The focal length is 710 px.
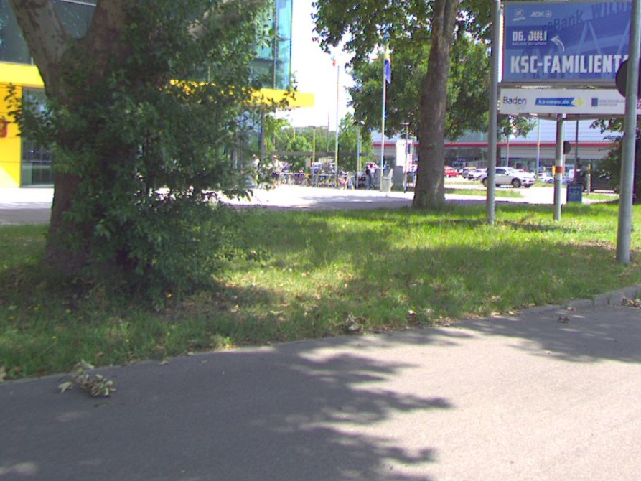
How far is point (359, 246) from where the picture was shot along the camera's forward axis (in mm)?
9945

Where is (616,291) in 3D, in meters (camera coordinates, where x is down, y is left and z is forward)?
(0.53, -3.36, 8.43)

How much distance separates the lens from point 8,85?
229 inches

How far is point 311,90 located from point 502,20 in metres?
24.6

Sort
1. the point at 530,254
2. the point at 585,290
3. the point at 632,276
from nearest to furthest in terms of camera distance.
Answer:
1. the point at 585,290
2. the point at 632,276
3. the point at 530,254

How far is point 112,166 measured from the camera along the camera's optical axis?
6.01 m

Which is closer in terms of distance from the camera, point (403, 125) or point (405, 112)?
point (405, 112)

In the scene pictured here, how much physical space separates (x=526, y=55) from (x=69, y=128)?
35.0 ft

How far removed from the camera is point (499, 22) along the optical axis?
13753 millimetres

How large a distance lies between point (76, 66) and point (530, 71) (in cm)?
1016

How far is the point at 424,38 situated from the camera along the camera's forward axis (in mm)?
20560

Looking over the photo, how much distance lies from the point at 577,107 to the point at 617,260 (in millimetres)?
4580

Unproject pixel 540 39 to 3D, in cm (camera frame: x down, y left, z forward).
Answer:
(-372, -421, 1365)

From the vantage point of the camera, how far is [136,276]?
6250 millimetres

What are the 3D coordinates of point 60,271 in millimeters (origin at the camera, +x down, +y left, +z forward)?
(259, 2303, 6232)

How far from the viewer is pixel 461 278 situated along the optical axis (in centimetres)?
791

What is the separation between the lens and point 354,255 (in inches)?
370

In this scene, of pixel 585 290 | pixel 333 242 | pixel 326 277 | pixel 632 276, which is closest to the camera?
pixel 326 277

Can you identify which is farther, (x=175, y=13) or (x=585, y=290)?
(x=585, y=290)

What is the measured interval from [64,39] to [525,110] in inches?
394

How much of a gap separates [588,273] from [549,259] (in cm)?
64

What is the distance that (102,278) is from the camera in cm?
610

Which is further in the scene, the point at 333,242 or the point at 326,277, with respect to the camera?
the point at 333,242
